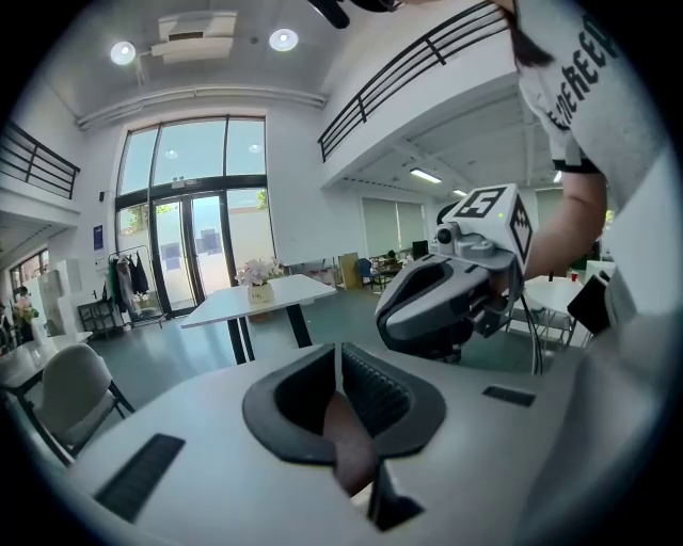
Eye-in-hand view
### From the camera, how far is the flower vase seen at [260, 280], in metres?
0.66 metres

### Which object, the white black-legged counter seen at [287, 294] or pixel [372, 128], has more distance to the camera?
pixel [372, 128]

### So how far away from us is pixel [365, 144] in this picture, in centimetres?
204 centimetres

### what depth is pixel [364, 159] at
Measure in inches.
92 inches

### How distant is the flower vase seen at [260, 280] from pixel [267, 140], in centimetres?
373 centimetres

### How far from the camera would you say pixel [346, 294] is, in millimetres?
3063 millimetres

